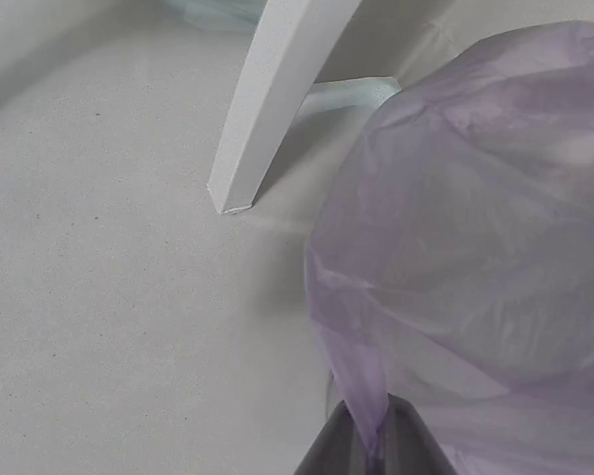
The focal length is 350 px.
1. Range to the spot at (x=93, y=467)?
15.8cm
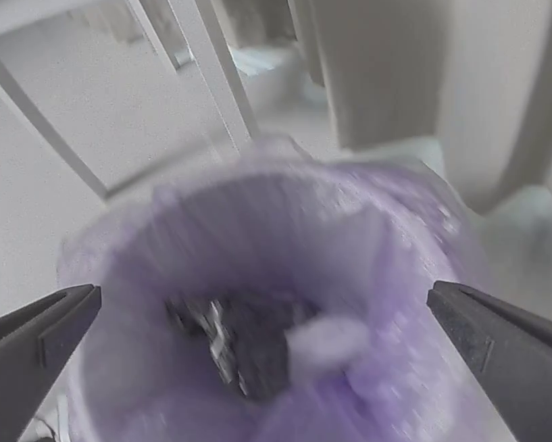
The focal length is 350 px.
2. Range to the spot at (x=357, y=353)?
26.8cm
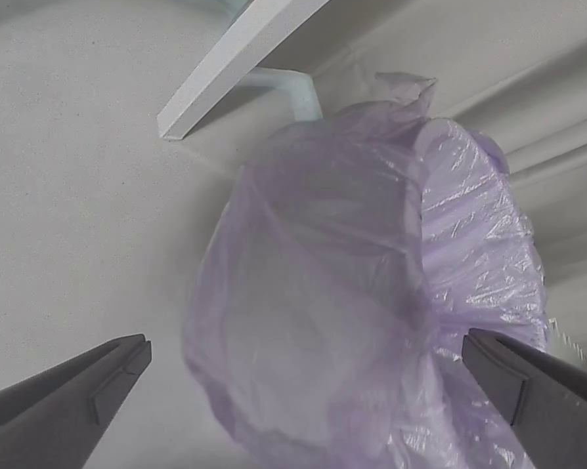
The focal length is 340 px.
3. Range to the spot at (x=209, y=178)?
35.2cm
